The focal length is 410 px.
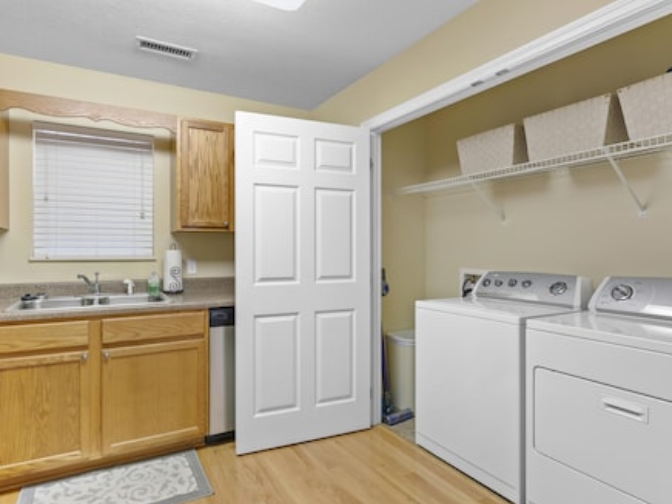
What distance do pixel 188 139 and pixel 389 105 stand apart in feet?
4.37

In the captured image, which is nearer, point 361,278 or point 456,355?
point 456,355

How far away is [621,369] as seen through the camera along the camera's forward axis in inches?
62.4

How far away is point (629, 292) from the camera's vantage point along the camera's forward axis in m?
2.01

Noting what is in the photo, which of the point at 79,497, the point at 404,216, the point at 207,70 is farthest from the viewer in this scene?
the point at 404,216

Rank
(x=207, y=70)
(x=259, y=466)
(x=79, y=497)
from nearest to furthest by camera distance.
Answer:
(x=79, y=497)
(x=259, y=466)
(x=207, y=70)

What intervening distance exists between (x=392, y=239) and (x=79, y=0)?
2.54 metres

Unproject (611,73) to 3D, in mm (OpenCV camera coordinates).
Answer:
(1426, -938, 2297)

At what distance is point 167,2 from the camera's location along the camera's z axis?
6.40 feet

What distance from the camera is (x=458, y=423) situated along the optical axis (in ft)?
7.41

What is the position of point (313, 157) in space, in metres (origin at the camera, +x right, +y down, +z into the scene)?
(-0.15, -0.60, 2.57)

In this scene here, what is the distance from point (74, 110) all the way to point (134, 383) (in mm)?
1666

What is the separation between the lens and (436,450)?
2399 millimetres

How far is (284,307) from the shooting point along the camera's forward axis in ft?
8.13

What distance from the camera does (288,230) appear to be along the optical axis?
2.49 metres

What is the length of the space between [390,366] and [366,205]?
126 centimetres

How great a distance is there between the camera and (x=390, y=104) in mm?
2660

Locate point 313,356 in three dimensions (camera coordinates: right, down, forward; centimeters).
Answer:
(-16, 67, 258)

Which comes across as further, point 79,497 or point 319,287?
point 319,287

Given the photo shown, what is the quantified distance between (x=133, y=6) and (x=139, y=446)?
2326 millimetres

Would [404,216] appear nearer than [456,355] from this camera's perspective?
No

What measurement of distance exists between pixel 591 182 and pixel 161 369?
8.59 feet

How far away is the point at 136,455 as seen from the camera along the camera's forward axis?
2.15m
